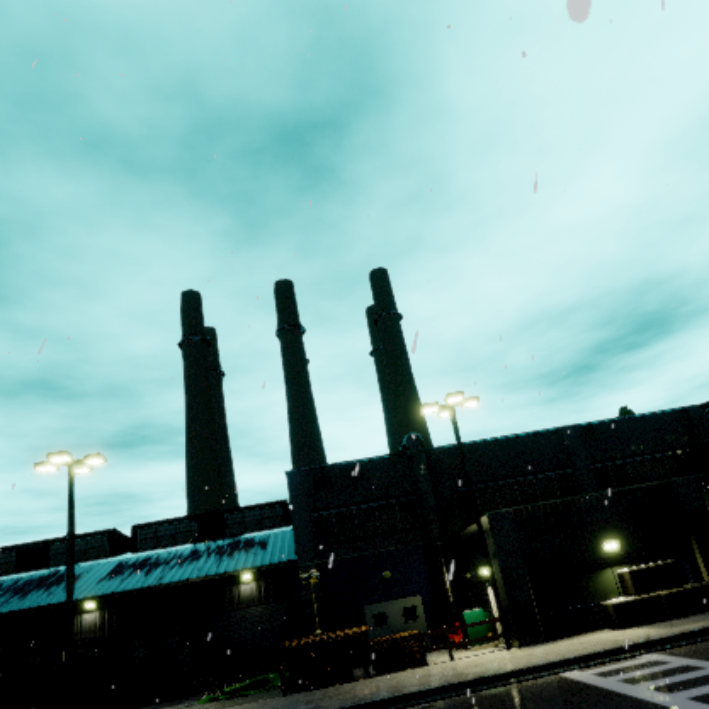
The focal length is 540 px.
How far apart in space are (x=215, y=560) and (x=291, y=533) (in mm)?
5293

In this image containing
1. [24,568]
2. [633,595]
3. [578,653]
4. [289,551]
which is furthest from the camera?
[24,568]

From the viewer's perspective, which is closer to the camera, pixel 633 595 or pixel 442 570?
pixel 633 595

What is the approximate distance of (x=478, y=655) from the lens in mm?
18999

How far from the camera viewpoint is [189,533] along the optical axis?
37818 mm

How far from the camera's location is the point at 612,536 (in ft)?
67.8

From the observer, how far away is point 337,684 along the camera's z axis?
18.5m

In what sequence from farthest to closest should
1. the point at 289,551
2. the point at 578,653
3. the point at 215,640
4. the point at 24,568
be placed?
the point at 24,568 > the point at 215,640 > the point at 289,551 > the point at 578,653

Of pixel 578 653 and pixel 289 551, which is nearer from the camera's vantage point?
pixel 578 653

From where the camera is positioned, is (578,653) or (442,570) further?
(442,570)

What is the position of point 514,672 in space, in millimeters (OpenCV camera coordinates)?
(4603, 9276, 14499)

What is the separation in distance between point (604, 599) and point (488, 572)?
15.1ft

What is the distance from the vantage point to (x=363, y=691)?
1621 cm

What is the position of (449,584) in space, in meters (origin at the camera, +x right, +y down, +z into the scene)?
(4.81, 11.79, 25.91)

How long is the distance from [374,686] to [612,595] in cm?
994

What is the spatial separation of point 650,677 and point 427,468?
17167mm

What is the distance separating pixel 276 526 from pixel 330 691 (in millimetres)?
21204

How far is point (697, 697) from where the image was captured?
9466mm

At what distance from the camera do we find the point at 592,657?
14.7 m

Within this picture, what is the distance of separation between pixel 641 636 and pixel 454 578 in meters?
11.5

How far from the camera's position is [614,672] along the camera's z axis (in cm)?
1299

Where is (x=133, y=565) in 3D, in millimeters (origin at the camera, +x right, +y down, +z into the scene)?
(-13218, 13125, 32168)

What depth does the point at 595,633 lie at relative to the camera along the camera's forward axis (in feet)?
61.2
